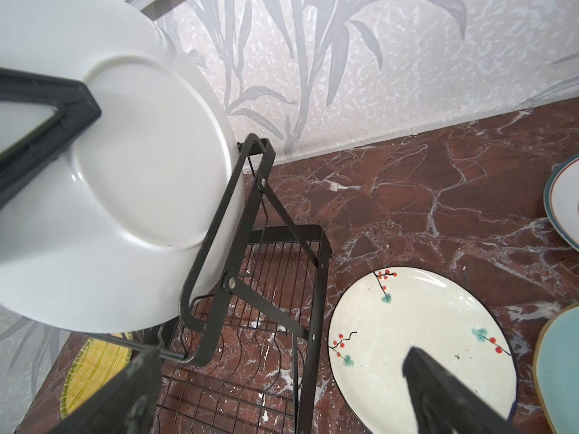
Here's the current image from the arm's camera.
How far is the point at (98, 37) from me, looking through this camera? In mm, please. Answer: 125 millimetres.
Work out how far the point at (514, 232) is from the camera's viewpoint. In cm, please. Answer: 34.9 centimetres.
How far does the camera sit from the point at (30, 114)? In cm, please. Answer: 9.7 centimetres.
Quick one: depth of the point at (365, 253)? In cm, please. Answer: 41.7 centimetres.
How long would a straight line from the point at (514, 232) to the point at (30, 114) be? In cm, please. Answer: 49.2 centimetres.
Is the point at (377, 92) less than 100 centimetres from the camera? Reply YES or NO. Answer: YES.
